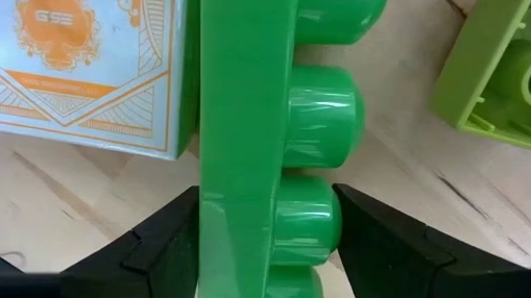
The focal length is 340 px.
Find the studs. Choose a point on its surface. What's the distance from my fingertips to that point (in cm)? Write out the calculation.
Where the fingertips would meet: pixel (275, 205), depth ≈ 10.9 cm
Studs: pixel (322, 221), depth ≈ 8.5 cm
Ahead = object depth − fingertip depth = 8.5 − 10.9 = -2.4 cm
Right of the fingertips ≈ 1.0 cm
Down from the fingertips ≈ 0.0 cm
Straight-line distance = √(ahead² + right² + down²) = √((-2.4)² + 1.0² + 0.0²) = 2.6 cm
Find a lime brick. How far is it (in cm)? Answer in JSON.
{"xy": [526, 75], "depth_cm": 7.4}
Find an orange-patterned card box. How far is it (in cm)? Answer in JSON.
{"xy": [67, 44], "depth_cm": 7.8}
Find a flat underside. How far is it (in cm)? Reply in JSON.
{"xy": [208, 221], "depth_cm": 7.8}
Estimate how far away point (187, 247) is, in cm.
8.2
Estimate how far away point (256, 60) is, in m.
0.065
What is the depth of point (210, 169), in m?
0.074
